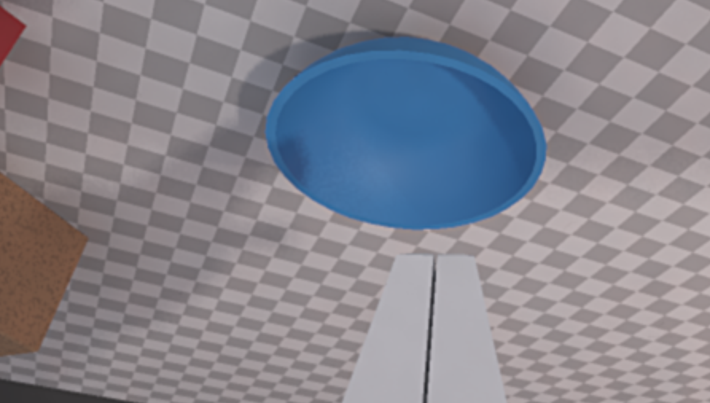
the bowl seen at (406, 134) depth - 9.6 inches
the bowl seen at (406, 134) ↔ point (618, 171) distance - 3.2 inches
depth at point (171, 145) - 10.8 inches
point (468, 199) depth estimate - 9.6 inches
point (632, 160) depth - 9.6 inches
